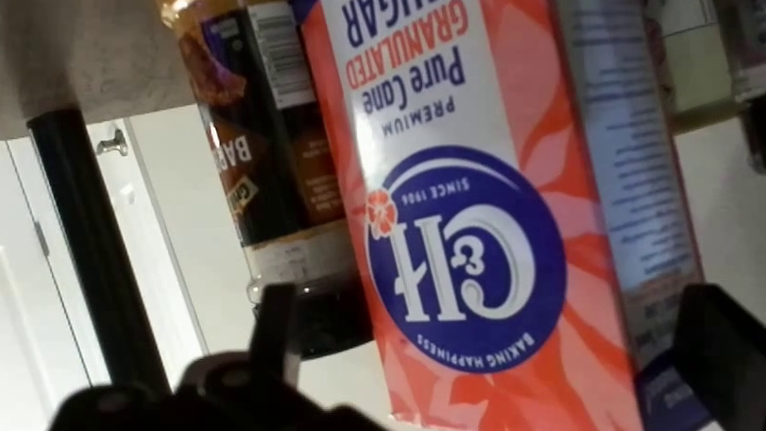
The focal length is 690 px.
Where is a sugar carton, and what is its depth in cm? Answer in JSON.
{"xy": [468, 12], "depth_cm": 17.0}
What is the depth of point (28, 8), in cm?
22.7
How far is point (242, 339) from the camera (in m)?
1.46
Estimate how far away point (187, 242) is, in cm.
153.6
